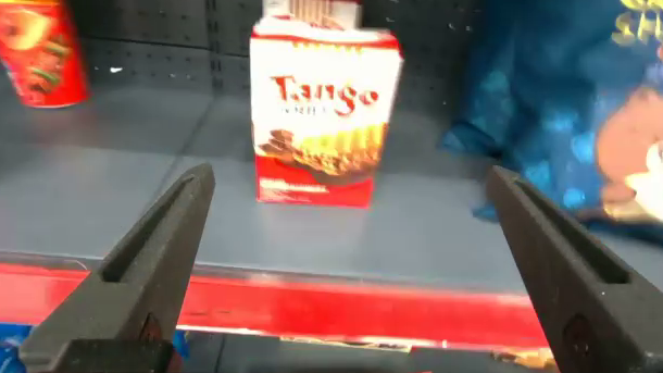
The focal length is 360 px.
Question: Measure the straight-line distance from the spot at pixel (309, 188) to the spot at pixel (101, 152).
A. 80.2 cm
B. 41.7 cm
C. 21.7 cm
Answer: C. 21.7 cm

Question: How far away from the viewer does the spot at pixel (502, 291) sit?
A. 49.0 cm
B. 27.3 cm
C. 15.2 cm
D. 87.9 cm
Answer: B. 27.3 cm

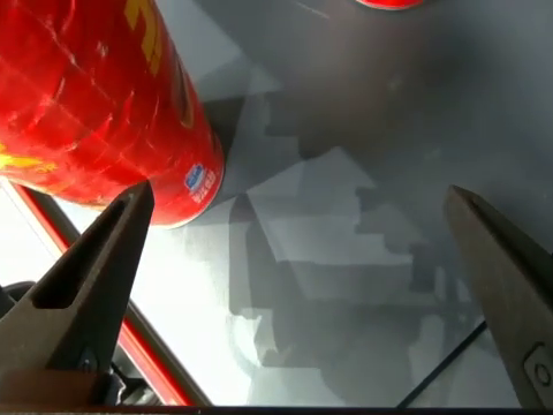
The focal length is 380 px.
Question: Measure the straight-line distance from the spot at pixel (197, 152) to the spot at pixel (380, 360).
A. 13.9 cm
B. 8.4 cm
Answer: A. 13.9 cm

Question: How far away from the viewer does the spot at pixel (163, 47) sit?
A. 5.6 cm
B. 2.8 cm
C. 11.2 cm
Answer: C. 11.2 cm

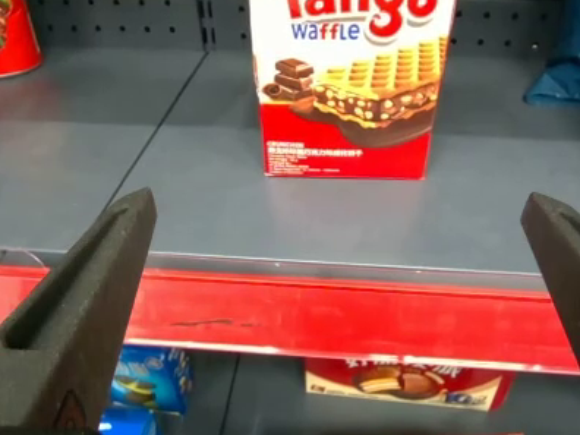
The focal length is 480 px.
Question: Measure the straight-line distance from the spot at pixel (435, 287) to the spot at pixel (506, 346).
A. 16.5 cm
B. 4.7 cm
C. 8.8 cm
Answer: B. 4.7 cm

Question: How far away from the viewer does the spot at pixel (388, 224) sit?
A. 60.0 cm
B. 286.7 cm
C. 27.5 cm
D. 131.2 cm
Answer: C. 27.5 cm

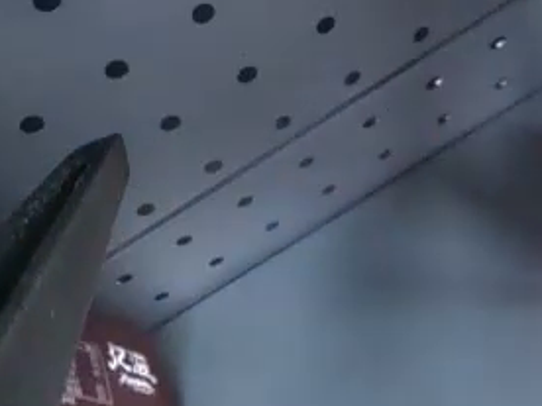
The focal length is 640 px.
Question: Measure the straight-line distance from the spot at pixel (205, 50) to the spot at pixel (466, 67).
A. 6.0 cm
B. 9.3 cm
C. 14.3 cm
D. 22.0 cm
Answer: B. 9.3 cm

Question: How far away from the viewer does the spot at pixel (466, 67) sit?
A. 21.0 cm
B. 39.5 cm
Answer: A. 21.0 cm

